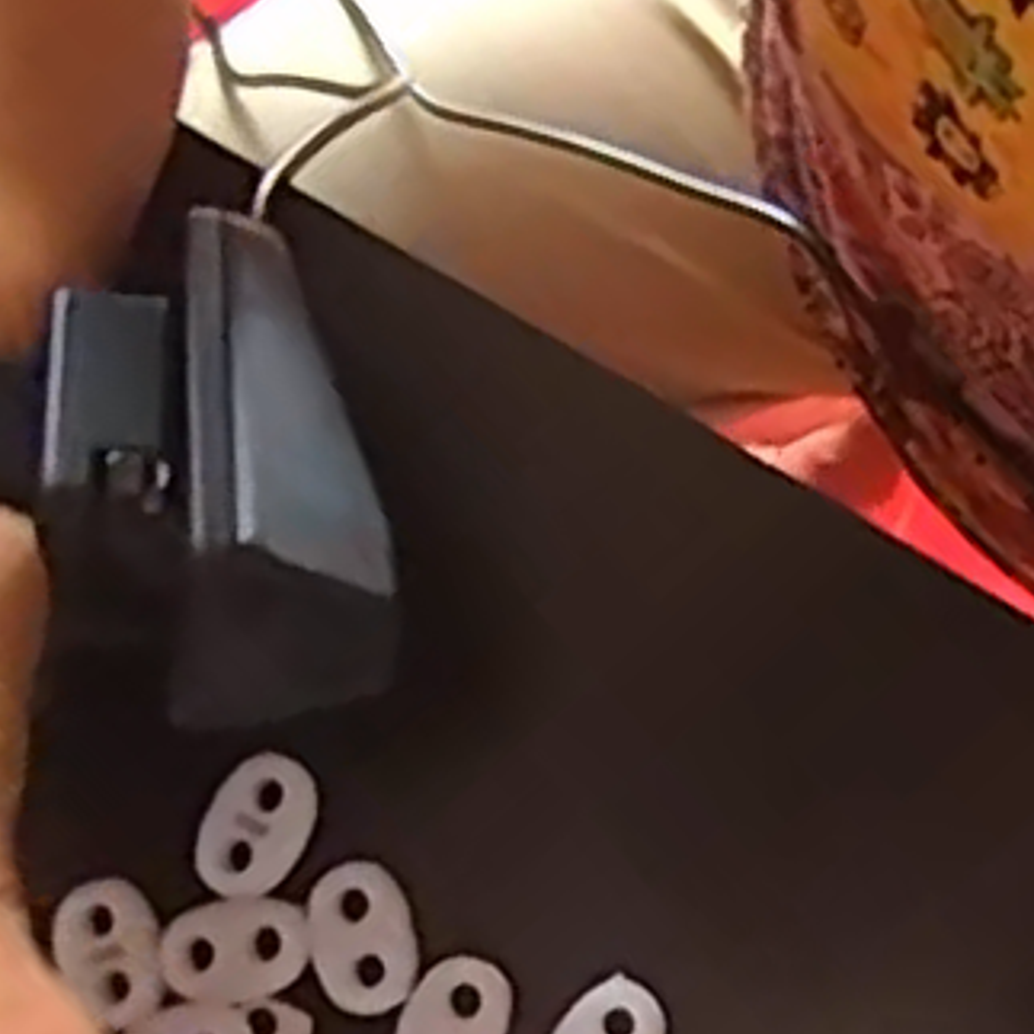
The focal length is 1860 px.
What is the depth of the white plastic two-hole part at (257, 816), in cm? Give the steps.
Opposite edges: (259, 753), (259, 896)
Physical size ≈ 2.2 cm
Size in pixels = 896 - 753 = 143 px
Depth = focal length · physical size / size in pixels = 1860 · 2.2 / 143 = 28.6 cm
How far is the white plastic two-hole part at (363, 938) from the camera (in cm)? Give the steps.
Opposite edges: (364, 861), (364, 1017)
Physical size ≈ 2.4 cm
Size in pixels = 1017 - 861 = 156 px
Depth = focal length · physical size / size in pixels = 1860 · 2.4 / 156 = 28.6 cm
